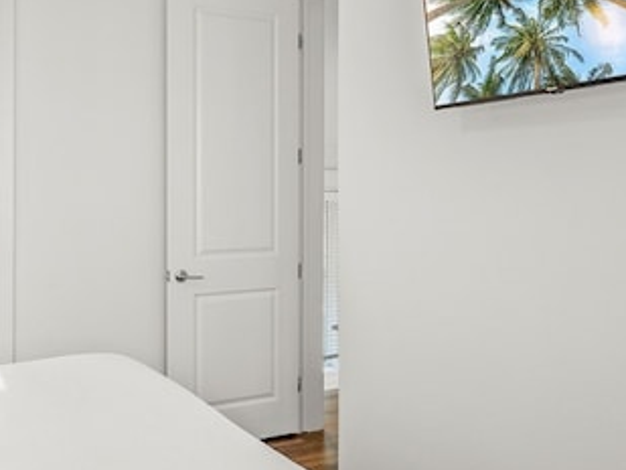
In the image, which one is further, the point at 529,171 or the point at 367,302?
the point at 367,302

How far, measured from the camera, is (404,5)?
8.04 feet

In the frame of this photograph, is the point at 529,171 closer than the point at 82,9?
Yes

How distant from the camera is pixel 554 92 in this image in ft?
6.15

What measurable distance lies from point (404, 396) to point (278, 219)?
4.39 ft

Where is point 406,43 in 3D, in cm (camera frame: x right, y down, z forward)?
(31, -65, 245)

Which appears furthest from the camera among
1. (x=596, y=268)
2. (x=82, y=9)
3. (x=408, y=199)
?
(x=82, y=9)

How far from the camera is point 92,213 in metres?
3.18

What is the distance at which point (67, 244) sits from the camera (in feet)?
10.2

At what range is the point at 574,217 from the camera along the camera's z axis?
6.43 ft

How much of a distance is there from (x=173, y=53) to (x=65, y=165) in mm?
728

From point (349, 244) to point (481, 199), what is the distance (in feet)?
2.18

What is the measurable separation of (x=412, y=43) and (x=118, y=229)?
1.62 meters

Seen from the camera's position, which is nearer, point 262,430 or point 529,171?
point 529,171

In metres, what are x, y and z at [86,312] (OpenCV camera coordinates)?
(-1.04, 0.36, 3.18)

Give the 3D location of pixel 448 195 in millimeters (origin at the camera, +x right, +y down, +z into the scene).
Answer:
(422, -129, 2331)

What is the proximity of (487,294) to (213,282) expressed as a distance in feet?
5.20

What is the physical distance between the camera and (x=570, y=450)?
201 centimetres

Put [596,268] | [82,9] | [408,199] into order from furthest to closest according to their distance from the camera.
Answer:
[82,9] → [408,199] → [596,268]

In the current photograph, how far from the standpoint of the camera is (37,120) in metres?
3.01

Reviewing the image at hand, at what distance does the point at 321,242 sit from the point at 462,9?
1.90m

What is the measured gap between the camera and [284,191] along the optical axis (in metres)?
3.62

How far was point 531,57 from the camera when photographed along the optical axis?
6.21 feet
